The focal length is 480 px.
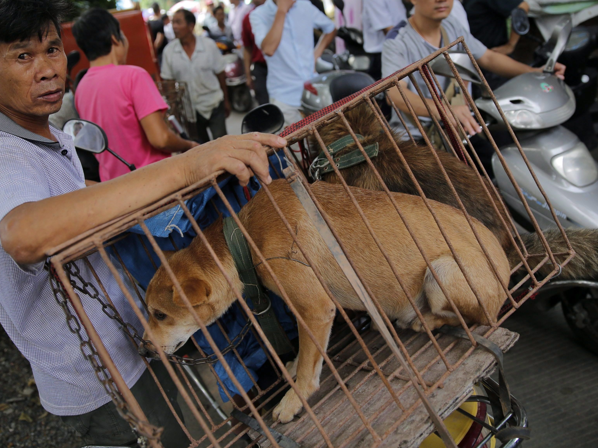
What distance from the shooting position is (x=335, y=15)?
29.5 ft

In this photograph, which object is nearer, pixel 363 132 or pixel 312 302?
pixel 312 302

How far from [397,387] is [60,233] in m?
1.16

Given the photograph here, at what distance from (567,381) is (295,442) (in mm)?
2374

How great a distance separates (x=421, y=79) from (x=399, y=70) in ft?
6.74

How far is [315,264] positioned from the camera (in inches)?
71.8

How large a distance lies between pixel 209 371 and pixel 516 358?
2.30 meters

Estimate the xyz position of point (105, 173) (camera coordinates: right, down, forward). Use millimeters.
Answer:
(-1306, -339, 3292)

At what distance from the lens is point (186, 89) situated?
5.61m

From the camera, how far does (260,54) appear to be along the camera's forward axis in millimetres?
6870

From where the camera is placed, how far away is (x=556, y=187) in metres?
2.88

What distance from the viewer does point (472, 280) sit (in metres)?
1.84

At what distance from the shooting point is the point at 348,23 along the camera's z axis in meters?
6.64

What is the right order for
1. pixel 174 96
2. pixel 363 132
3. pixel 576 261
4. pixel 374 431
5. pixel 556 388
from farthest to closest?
pixel 174 96 → pixel 556 388 → pixel 363 132 → pixel 576 261 → pixel 374 431

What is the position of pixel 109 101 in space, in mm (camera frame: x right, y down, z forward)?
(-1208, -781, 3111)

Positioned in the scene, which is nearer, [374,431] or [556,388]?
[374,431]

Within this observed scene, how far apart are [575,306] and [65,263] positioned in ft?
10.1

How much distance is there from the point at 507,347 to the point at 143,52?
250 inches

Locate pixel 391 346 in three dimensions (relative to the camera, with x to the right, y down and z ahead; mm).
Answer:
(252, 335, 1313)

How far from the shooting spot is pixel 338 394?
1.76 metres

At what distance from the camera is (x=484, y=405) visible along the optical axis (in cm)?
201

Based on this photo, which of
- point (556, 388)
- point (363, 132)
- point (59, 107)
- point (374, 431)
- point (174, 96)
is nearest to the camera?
point (374, 431)

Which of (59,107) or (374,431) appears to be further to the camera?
(59,107)
